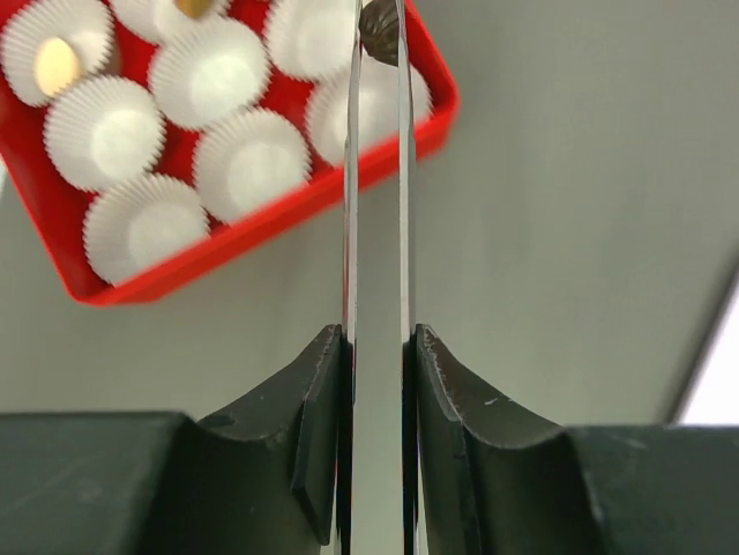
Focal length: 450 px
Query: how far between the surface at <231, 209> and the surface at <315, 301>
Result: Just about 8 cm.
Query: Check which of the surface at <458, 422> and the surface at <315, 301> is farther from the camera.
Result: It's the surface at <315, 301>.
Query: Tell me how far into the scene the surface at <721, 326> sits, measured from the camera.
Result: Roughly 29 cm.
